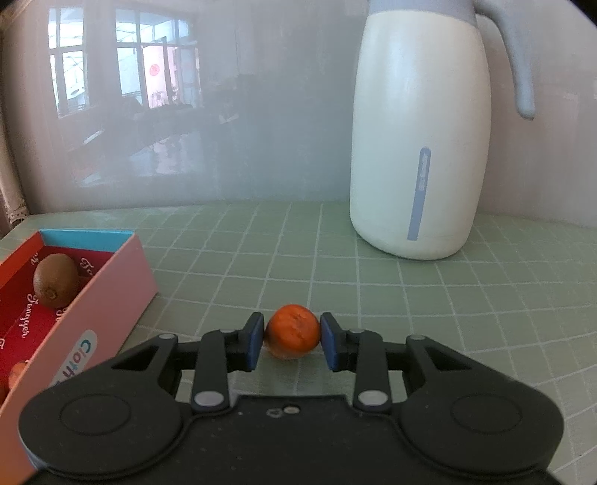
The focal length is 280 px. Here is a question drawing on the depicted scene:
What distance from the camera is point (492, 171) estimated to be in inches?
10.98

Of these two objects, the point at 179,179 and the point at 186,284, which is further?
the point at 179,179

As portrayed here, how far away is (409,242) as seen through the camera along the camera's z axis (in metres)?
0.216

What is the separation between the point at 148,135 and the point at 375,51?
1.044ft

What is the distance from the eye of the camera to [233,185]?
35.8cm

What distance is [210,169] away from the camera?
1.148 ft

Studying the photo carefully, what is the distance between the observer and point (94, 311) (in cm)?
13.7

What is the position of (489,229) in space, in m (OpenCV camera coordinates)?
(0.228, -0.030, 0.265)

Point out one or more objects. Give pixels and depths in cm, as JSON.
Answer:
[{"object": "white thermal jug", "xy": [419, 145], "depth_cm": 17.5}, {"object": "small orange fruit", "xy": [293, 336], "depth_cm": 12.5}]

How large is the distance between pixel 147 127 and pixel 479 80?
39.5 centimetres

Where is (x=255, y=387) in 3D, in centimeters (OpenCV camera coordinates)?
(-2.2, 7.5, 14.5)

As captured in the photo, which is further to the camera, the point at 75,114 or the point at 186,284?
the point at 75,114

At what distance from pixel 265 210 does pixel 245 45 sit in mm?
204

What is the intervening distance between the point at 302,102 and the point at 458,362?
0.302 metres

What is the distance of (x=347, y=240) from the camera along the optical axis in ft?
0.854

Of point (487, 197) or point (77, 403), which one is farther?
point (487, 197)

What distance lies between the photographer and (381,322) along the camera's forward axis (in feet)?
0.586

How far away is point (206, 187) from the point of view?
1.201ft
